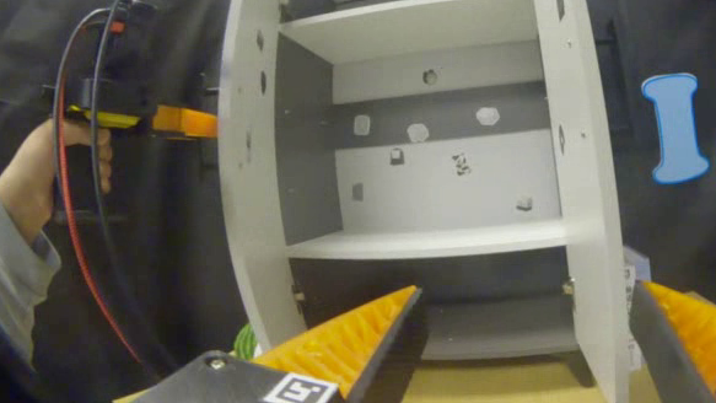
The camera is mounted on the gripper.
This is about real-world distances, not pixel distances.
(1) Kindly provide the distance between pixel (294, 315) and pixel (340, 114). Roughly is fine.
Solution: They're about 0.54 meters apart.
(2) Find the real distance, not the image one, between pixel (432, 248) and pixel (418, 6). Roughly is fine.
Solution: Estimated: 0.44 meters.
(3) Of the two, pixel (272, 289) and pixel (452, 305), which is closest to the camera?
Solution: That's pixel (272, 289).
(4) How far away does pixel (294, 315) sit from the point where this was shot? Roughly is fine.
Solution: It's 0.63 meters away.
